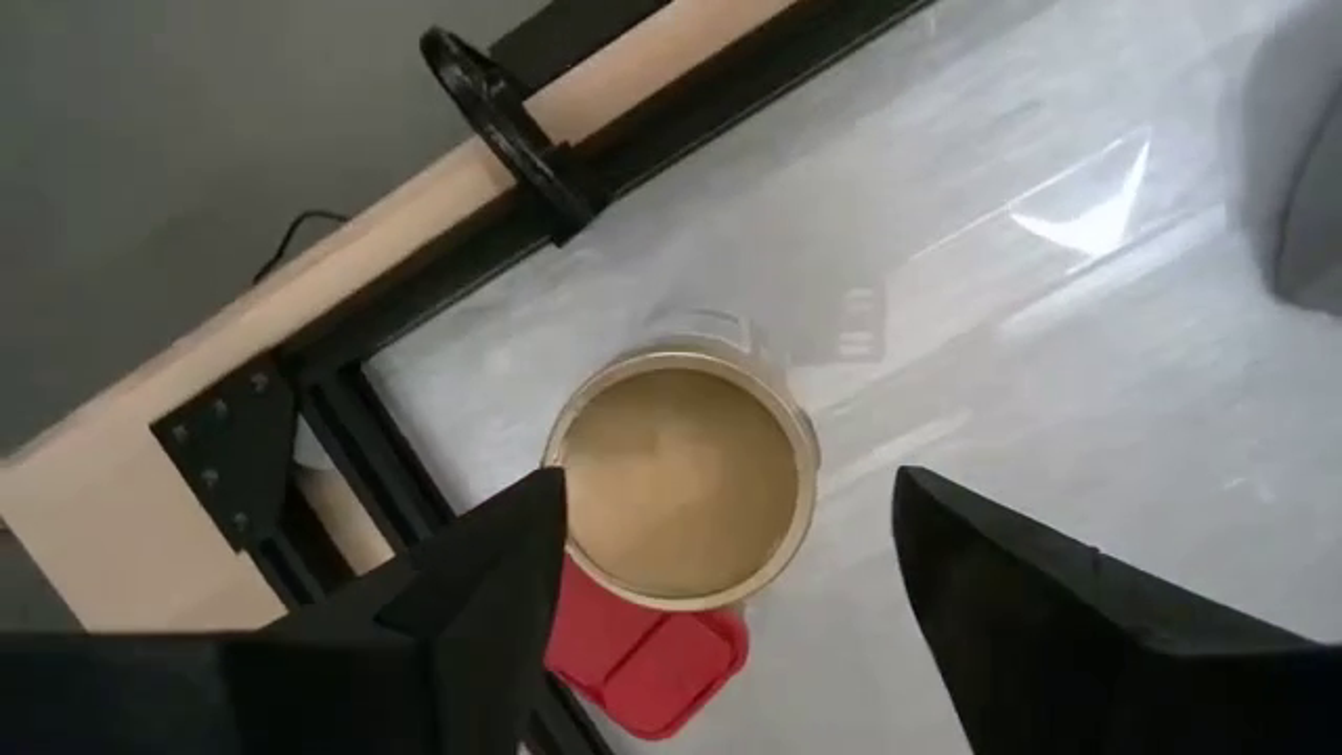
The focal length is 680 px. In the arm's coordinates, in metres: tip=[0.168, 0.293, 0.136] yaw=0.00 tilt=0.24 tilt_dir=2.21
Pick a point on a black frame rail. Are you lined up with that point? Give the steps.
Black frame rail: at (445, 265)
Going straight down, the gripper lands at: (748, 446)
Offset right in the picture ≈ -0.113 m
Offset up in the picture ≈ 0.040 m
Picture right, in the arm's axes = (cos(yaw), sin(yaw)) = (cos(0.00), sin(0.00)) = (1.000, 0.000)
Picture up, in the arm's axes = (-sin(yaw), cos(yaw)) = (0.000, 1.000)
Move = offset right × picture right + offset up × picture up = -0.113 × (1.000, 0.000) + 0.040 × (0.000, 1.000) = (-0.113, 0.040) m
Target = tip + move = (0.168, 0.293) + (-0.113, 0.040) = (0.055, 0.333) m
Distance to move = √((-0.113)² + 0.040²) = 0.120 m
Lined up (within 0.02 m)? 0.120 ≥ 0.02, so no
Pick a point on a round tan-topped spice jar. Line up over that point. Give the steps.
Round tan-topped spice jar: at (682, 487)
Going straight down, the gripper lands at: (748, 446)
Offset right in the picture ≈ -0.014 m
Offset up in the picture ≈ -0.010 m
Picture right, in the arm's axes = (cos(yaw), sin(yaw)) = (cos(0.00), sin(0.00)) = (1.000, 0.000)
Picture up, in the arm's axes = (-sin(yaw), cos(yaw)) = (0.000, 1.000)
Move = offset right × picture right + offset up × picture up = -0.014 × (1.000, 0.000) + (-0.010) × (0.000, 1.000) = (-0.014, -0.010) m
Target = tip + move = (0.168, 0.293) + (-0.014, -0.010) = (0.154, 0.283) m
Distance to move = √((-0.014)² + (-0.010)²) = 0.017 m
Lined up before the move (within 0.02 m)? 0.017 < 0.02, so yes
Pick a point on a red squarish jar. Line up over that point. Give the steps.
Red squarish jar: at (644, 642)
Going straight down, the gripper lands at: (748, 446)
Offset right in the picture ≈ -0.029 m
Offset up in the picture ≈ -0.065 m
Picture right, in the arm's axes = (cos(yaw), sin(yaw)) = (cos(0.00), sin(0.00)) = (1.000, 0.000)
Picture up, in the arm's axes = (-sin(yaw), cos(yaw)) = (0.000, 1.000)
Move = offset right × picture right + offset up × picture up = -0.029 × (1.000, 0.000) + (-0.065) × (0.000, 1.000) = (-0.029, -0.065) m
Target = tip + move = (0.168, 0.293) + (-0.029, -0.065) = (0.139, 0.228) m
Distance to move = √((-0.029)² + (-0.065)²) = 0.071 m
Lined up before the move (within 0.02 m)? 0.071 ≥ 0.02, so no
